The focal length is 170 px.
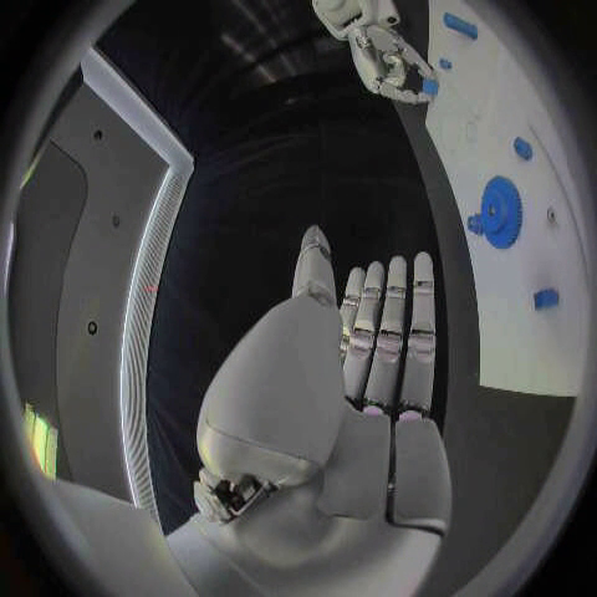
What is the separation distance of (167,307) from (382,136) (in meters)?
1.42

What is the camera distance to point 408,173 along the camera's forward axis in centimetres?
51.5

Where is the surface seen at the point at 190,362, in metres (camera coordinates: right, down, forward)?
(-0.558, 0.257, 0.723)

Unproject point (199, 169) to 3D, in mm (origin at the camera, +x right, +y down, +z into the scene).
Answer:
(-898, -909, 1165)

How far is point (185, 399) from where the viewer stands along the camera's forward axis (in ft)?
2.27

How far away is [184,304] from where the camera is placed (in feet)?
2.70

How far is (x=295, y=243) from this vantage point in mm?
636

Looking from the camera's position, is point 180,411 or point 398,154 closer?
point 398,154

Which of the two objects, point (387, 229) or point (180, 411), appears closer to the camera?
point (387, 229)

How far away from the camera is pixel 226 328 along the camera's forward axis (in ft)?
2.23

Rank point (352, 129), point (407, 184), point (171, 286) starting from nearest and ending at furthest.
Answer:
point (407, 184) < point (352, 129) < point (171, 286)

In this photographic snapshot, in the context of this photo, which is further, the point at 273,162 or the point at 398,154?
the point at 273,162

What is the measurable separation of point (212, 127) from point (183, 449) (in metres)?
1.84

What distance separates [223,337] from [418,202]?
34.87 inches

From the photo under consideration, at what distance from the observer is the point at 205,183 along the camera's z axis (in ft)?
3.38

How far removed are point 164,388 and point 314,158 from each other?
51.63 inches

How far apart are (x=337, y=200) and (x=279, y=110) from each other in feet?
2.56

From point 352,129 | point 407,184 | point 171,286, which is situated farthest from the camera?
point 171,286

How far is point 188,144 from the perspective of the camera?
1.15 meters

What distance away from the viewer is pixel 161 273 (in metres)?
1.03

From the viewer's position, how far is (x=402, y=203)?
0.51m

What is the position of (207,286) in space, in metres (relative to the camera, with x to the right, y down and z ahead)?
(-0.475, -0.048, 0.774)

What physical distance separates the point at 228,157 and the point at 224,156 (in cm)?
7.1
